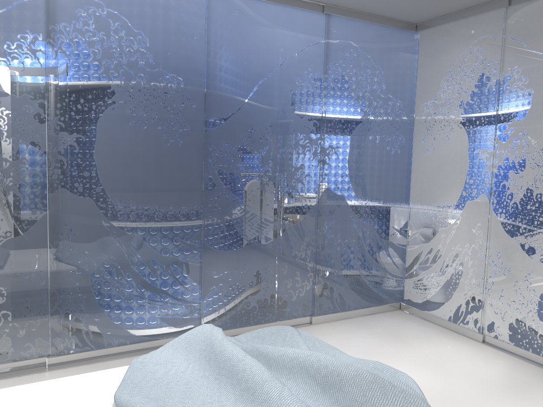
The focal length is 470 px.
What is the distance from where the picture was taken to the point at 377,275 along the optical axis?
448 cm

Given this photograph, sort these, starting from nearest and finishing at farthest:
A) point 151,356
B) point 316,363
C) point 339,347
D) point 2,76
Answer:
point 316,363 → point 151,356 → point 2,76 → point 339,347

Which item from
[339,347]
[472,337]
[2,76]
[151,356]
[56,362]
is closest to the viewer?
[151,356]

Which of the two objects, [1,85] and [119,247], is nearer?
[1,85]

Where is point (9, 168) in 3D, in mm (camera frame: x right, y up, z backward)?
(-1658, 220, -2979)

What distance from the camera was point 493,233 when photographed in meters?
3.78

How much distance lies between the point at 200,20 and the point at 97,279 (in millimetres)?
2006

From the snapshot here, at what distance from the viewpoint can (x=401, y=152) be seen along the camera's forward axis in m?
4.48

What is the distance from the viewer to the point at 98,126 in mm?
3187

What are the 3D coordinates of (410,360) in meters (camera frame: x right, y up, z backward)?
(1.03, -1.16, -3.48)

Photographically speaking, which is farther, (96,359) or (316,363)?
(96,359)

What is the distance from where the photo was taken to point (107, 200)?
327cm

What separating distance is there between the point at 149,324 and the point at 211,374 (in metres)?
1.52

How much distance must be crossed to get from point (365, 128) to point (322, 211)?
860 millimetres

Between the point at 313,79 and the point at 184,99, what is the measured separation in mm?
1141

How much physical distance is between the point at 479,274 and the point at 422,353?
833 mm

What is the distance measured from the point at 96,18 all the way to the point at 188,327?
2312 mm

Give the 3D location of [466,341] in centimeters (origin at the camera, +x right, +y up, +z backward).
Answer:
(162, -114, -389)

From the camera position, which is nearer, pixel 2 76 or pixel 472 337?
pixel 2 76

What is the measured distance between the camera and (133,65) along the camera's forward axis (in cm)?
326

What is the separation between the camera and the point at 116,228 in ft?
10.9

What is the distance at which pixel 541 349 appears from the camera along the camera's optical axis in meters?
3.46

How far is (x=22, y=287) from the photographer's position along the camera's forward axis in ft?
10.1
